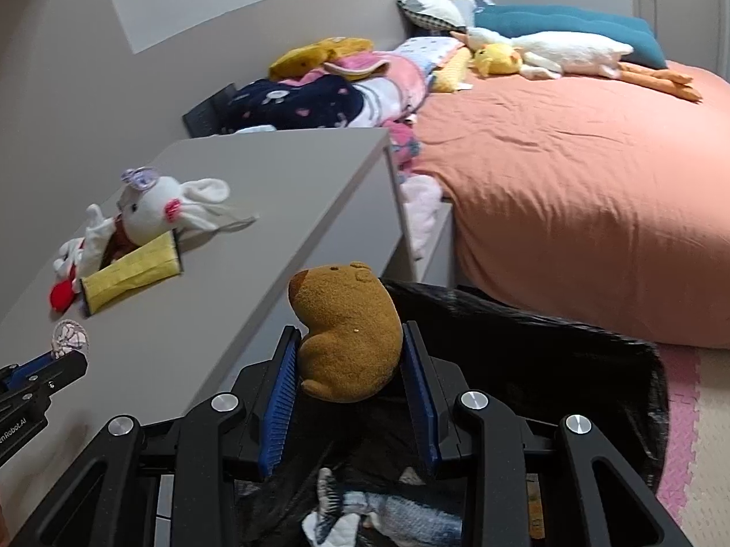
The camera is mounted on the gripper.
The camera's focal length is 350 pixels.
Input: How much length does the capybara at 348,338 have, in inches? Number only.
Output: 1.7
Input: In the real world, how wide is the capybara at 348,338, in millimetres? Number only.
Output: 30
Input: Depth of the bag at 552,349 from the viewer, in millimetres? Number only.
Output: 271
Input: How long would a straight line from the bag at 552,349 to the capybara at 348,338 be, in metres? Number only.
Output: 0.258
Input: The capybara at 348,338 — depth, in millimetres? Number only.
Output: 102
